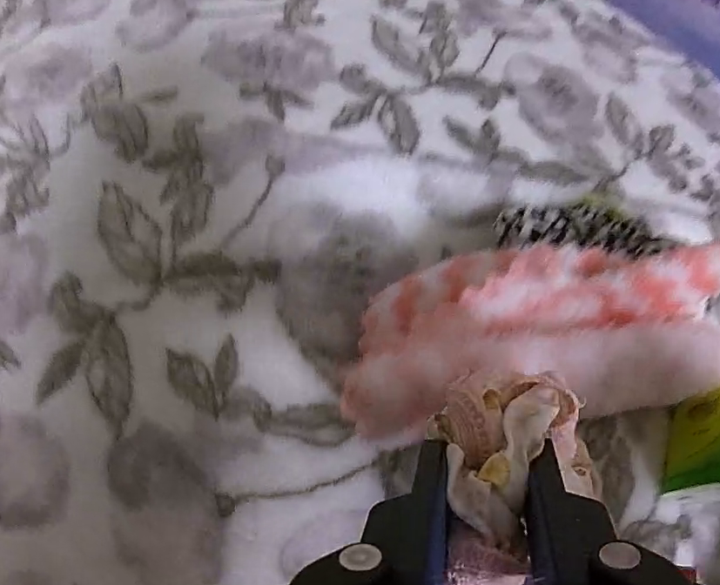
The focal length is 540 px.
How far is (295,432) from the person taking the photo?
0.625 ft

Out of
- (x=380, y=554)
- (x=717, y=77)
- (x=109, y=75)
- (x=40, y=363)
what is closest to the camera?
(x=380, y=554)

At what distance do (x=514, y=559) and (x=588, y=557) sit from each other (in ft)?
0.111

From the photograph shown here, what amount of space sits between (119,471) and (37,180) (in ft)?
0.460

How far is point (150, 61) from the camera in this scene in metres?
0.258

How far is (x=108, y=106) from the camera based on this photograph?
22.7 centimetres

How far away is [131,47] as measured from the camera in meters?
0.262

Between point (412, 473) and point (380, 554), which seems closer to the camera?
point (380, 554)

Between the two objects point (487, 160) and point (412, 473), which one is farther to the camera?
point (487, 160)

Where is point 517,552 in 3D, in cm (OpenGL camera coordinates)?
(3.2, -5.7, -10.3)

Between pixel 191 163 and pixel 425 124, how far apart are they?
0.117 meters

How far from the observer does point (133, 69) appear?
0.255 m

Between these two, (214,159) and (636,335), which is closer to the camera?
(636,335)

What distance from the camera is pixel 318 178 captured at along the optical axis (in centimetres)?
23.0

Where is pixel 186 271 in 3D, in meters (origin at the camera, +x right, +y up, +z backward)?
(-0.071, 0.009, -0.211)

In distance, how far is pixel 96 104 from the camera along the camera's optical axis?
228mm

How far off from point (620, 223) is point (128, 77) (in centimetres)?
26.1

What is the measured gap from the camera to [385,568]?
0.075 meters

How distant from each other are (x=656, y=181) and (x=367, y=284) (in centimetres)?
18.8

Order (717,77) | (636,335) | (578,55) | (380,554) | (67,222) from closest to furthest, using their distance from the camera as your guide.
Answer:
(380,554)
(636,335)
(67,222)
(578,55)
(717,77)

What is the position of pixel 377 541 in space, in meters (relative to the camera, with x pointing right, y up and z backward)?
(0.002, -0.043, -0.086)

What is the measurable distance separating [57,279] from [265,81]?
0.463 ft

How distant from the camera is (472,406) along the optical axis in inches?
4.81
